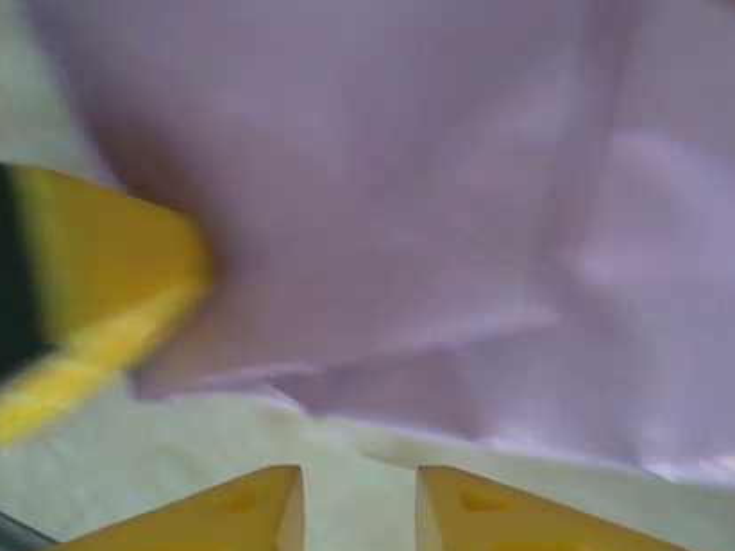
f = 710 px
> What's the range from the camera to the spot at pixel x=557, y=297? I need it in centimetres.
Roughly 12.6 cm from the viewpoint.
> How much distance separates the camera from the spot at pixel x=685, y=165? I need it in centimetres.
The camera is 10.5 cm from the spot at pixel x=685, y=165.
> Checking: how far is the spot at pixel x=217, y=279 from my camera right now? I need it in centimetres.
Roughly 17.6 cm from the viewpoint.
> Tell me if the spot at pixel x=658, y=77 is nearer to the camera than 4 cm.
no
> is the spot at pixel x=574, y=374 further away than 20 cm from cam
no
